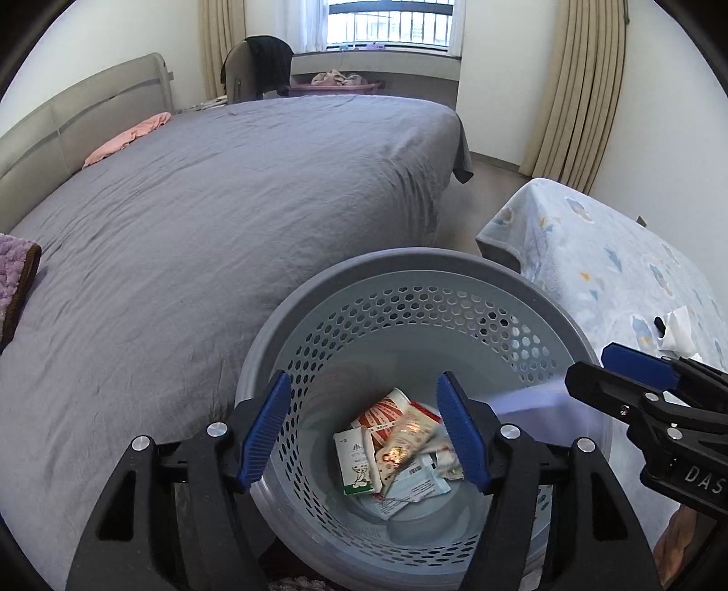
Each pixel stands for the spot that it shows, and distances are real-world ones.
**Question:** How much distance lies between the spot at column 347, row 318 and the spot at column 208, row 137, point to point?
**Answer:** Somewhere around 68.8 cm.

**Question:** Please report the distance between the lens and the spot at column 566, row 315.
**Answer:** Depth: 19.1 cm.

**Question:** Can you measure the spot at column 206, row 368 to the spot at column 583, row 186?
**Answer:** I get 211.9 cm.

